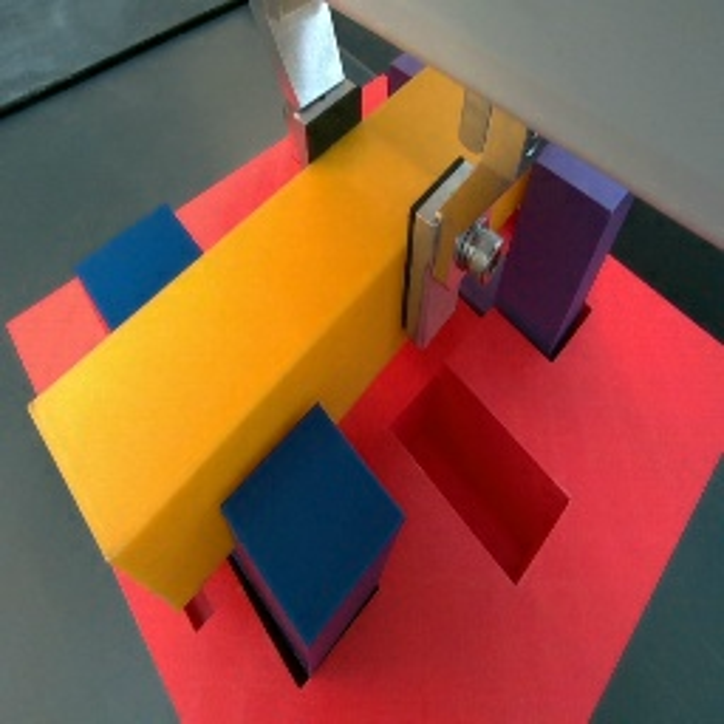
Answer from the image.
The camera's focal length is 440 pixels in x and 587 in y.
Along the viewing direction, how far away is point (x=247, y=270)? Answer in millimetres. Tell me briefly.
Depth: 110 mm.
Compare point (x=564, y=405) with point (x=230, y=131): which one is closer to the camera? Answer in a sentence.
Point (x=564, y=405) is nearer the lens.
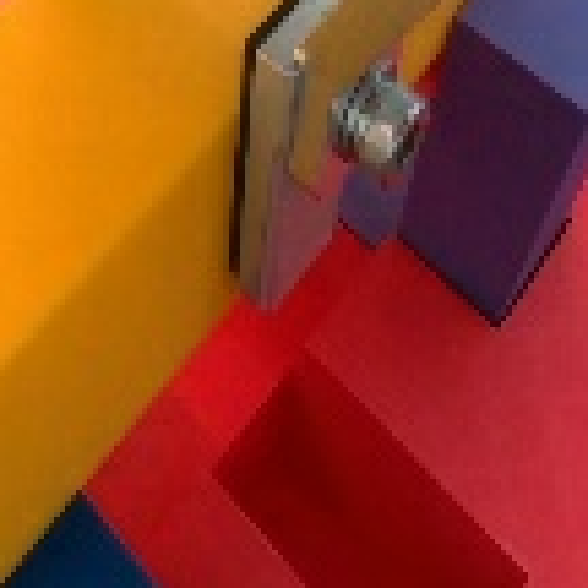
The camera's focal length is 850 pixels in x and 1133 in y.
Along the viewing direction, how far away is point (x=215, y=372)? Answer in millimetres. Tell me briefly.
Depth: 212 mm.
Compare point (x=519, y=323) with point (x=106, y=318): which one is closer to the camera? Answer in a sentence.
Point (x=106, y=318) is nearer the lens.
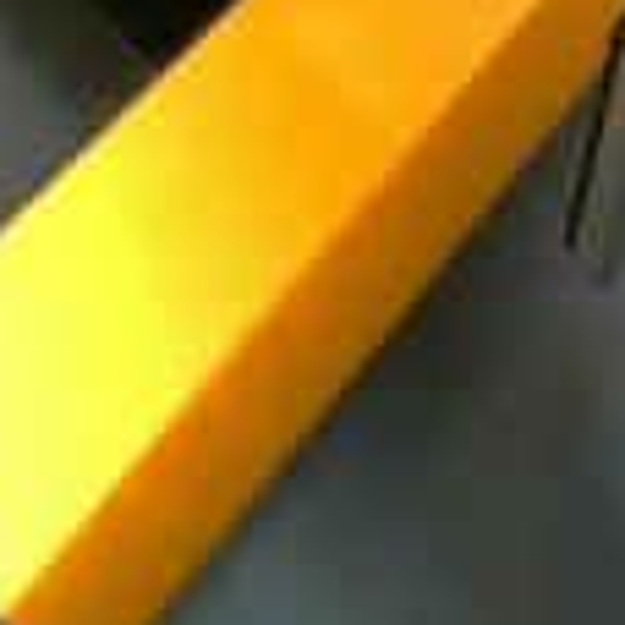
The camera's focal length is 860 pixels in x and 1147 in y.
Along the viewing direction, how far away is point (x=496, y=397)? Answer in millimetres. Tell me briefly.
Depth: 151 mm.
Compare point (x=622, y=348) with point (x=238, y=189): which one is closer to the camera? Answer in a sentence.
Point (x=238, y=189) is nearer the lens.
